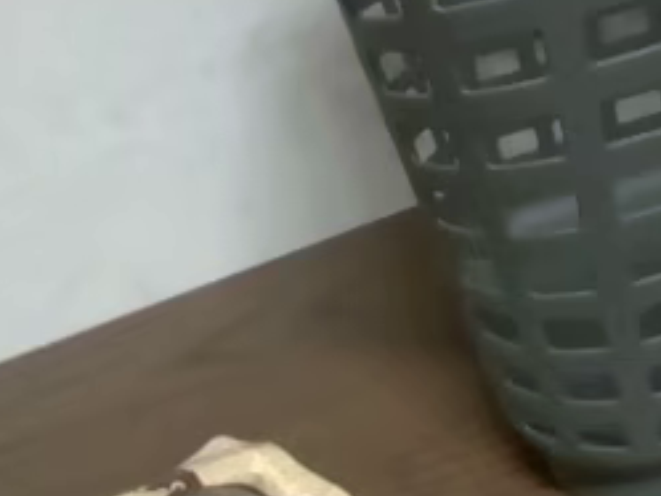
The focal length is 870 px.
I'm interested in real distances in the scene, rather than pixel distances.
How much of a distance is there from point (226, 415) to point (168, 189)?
0.198 meters

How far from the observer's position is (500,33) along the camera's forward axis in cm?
20.6

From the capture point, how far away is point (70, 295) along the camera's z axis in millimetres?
626

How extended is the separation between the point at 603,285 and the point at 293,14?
0.392 metres

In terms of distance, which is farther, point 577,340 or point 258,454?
point 258,454

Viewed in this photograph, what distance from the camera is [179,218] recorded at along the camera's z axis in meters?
0.621

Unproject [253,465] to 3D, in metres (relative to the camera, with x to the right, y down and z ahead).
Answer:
(-0.037, 0.105, 0.412)

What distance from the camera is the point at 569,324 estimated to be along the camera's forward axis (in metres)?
0.269

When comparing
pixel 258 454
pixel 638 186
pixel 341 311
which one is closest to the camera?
pixel 638 186

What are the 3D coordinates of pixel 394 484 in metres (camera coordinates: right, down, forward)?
(0.029, 0.106, 0.380)

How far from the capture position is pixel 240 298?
0.602 metres

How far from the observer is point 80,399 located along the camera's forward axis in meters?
0.544

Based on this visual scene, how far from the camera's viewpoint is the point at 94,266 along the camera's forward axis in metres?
0.622

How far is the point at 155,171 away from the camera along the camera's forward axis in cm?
60.7

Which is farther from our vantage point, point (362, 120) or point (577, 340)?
point (362, 120)

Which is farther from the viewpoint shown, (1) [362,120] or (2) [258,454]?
(1) [362,120]

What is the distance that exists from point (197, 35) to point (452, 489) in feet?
1.160

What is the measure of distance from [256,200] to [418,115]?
396 millimetres

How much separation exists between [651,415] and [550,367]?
4.1cm

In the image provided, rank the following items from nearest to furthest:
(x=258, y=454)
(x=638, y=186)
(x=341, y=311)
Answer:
(x=638, y=186) < (x=258, y=454) < (x=341, y=311)

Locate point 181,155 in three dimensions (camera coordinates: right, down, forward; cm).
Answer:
(-10.0, -6.3, 60.6)

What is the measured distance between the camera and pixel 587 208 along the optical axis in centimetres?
23.4

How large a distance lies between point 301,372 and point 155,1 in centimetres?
25.8
